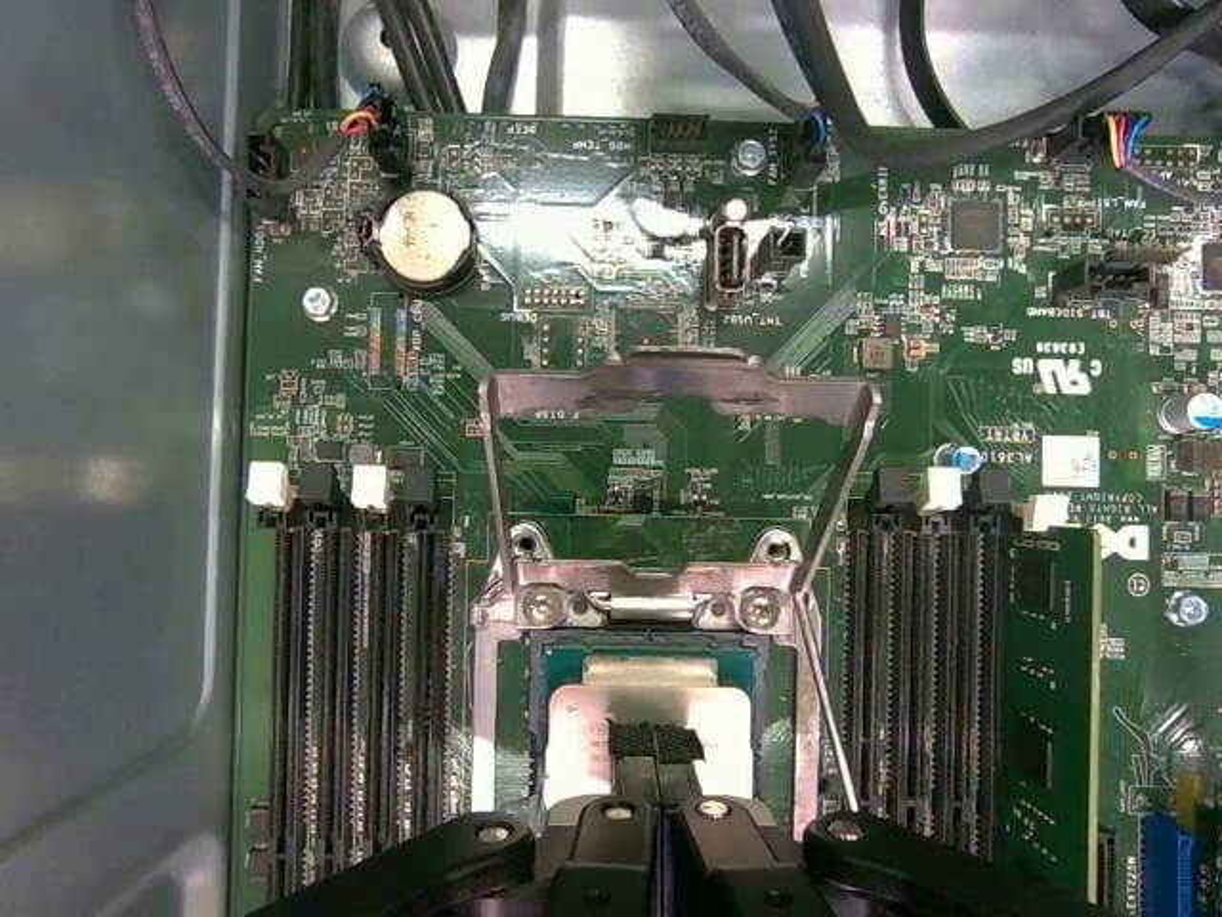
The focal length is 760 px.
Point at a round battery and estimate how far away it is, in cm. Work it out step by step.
Location: (422, 237)
Opposite edges: (398, 195), (446, 293)
Apparent size = sqrt((446 - 398)**2 + (293 - 195)**2) = 109 px
Physical size ~ 2.3 cm
Depth = focal length * physical size / apparent size = 760 * 2.3 / 109 = 16.0 cm
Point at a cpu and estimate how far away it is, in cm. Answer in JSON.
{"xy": [589, 719], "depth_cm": 15.8}
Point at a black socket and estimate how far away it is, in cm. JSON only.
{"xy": [539, 711], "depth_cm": 16.2}
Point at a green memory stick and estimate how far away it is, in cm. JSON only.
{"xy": [1051, 709], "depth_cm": 14.6}
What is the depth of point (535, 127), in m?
0.170
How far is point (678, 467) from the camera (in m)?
0.168
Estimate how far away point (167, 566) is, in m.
0.143
